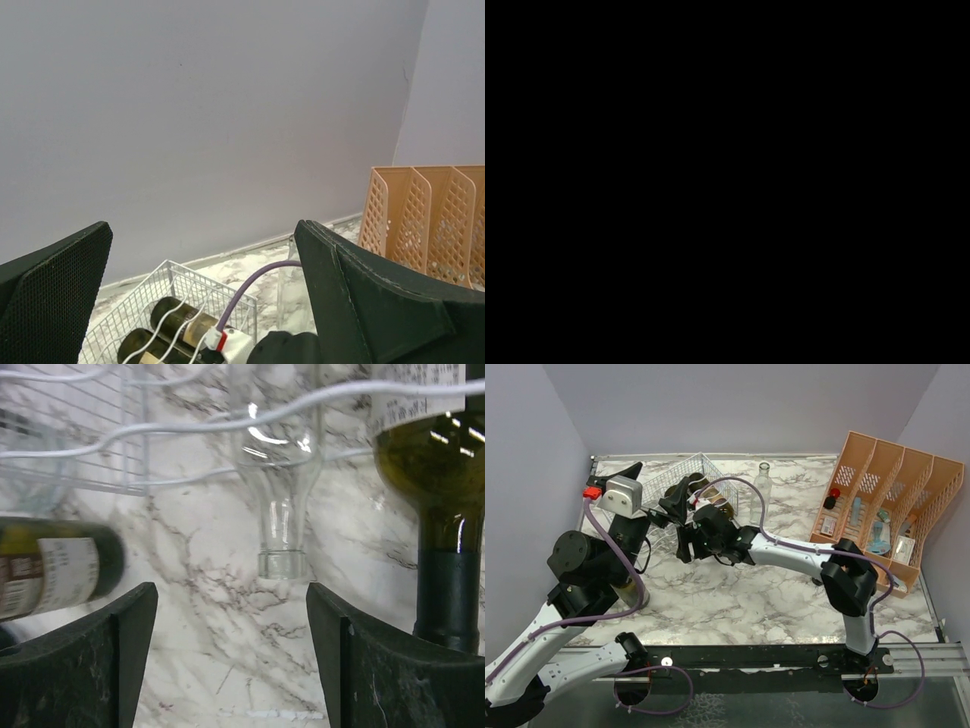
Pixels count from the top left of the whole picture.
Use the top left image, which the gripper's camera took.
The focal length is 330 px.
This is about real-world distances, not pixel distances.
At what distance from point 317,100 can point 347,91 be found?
0.295 ft

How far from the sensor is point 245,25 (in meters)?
0.657

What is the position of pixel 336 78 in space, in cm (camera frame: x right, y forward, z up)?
(22.5, 80.5, 24.7)

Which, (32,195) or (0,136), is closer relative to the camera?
(0,136)

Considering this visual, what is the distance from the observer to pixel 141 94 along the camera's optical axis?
0.630m

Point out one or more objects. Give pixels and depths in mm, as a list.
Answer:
- orange slotted file organizer (455, 220): 694 mm

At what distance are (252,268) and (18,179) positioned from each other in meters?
0.558

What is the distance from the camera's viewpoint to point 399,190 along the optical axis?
28.55 inches

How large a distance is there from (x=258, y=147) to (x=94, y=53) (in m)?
0.403

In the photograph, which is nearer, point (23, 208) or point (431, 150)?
point (23, 208)

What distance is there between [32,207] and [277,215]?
595 mm

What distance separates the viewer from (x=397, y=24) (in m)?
0.814

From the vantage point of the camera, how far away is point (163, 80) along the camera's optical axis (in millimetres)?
635

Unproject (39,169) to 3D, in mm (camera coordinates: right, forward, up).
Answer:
(-394, 609, 24)

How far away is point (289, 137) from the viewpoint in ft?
2.693

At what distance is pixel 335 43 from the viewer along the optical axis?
76.2cm

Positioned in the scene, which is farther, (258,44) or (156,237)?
(156,237)

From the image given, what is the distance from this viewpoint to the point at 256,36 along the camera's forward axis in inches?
26.64
